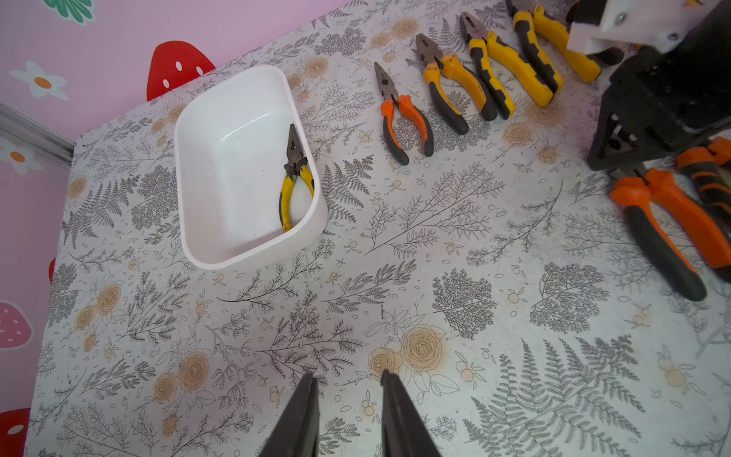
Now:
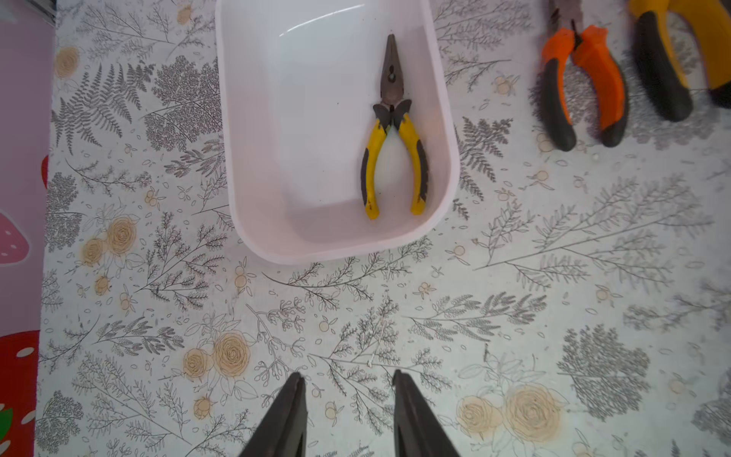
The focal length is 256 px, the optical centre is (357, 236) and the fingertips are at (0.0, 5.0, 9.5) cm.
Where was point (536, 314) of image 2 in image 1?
[411, 274]
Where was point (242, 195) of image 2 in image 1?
[193, 241]
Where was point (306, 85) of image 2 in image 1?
[242, 164]
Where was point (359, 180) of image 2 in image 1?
[278, 213]
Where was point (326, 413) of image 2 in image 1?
[271, 397]
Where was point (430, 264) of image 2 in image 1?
[335, 258]
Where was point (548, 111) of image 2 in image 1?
[390, 145]
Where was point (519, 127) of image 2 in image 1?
[378, 158]
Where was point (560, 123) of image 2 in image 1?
[396, 150]
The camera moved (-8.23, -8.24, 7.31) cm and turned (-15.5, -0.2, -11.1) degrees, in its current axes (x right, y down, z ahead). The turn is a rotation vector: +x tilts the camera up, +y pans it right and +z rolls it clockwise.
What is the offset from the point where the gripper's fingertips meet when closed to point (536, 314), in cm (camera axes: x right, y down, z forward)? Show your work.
Same point in image 1: (411, 274)
Lens distortion: small
Corrected for the turn = (411, 274) rotated by (15.5, 0.2, 11.1) degrees = (410, 214)
Parallax in x = 410 - 536 = -126 px
Pixels from centre = 410 - 357 = 53 px
Depth = (focal length * move right - pixels from centre * move ahead) / parallax = (256 * (-8.23) - 53 * 7.31) / (-126) = (-2106.88 - 387.43) / (-126) = -2494.31 / (-126) = 19.8 cm
Right of the camera ≈ 13.9 cm
Down from the camera ≈ 5.6 cm
Offset = (right, down, depth) - fingertips = (13.9, 5.6, 19.8) - (0.0, 5.0, 9.5) = (13.9, 0.6, 10.3) cm
Between the fingers? no
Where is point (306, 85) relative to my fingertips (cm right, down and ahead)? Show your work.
Same point in image 1: (242, 164)
Lens distortion: small
Corrected for the turn = (242, 164) rotated by (15.5, 0.2, 11.1) degrees = (253, 56)
Parallax in x = 253 - 306 = -53 px
Pixels from centre = 253 - 357 = -104 px
Depth = (focal length * move right - pixels from centre * move ahead) / parallax = (256 * (-8.23) - (-104) * 7.31) / (-53) = (-2106.88 - (-760.24)) / (-53) = -1346.64 / (-53) = 25.4 cm
Right of the camera ≈ -5.0 cm
Down from the camera ≈ -14.1 cm
Offset = (right, down, depth) - fingertips = (-5.0, -14.1, 25.4) - (0.0, 5.0, 9.5) = (-5.0, -19.1, 15.9) cm
Between the fingers? no
